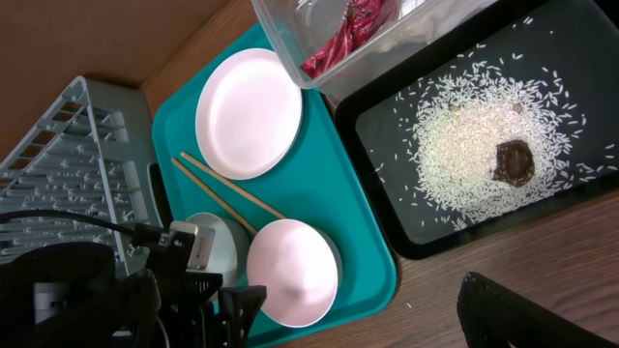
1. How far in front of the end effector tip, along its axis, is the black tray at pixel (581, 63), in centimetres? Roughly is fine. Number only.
23
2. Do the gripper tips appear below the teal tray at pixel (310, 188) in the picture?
Yes
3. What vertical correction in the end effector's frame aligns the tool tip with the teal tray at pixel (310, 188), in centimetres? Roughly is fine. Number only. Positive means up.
-11
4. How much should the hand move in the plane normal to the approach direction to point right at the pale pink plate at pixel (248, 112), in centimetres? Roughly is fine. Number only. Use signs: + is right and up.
-9, -4
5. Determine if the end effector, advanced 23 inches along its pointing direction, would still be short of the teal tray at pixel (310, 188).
No
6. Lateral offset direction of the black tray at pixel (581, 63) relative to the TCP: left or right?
right
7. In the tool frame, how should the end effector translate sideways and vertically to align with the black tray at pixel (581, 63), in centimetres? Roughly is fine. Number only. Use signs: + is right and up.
25, 4
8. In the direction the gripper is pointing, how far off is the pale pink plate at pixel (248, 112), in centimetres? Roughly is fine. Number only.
38
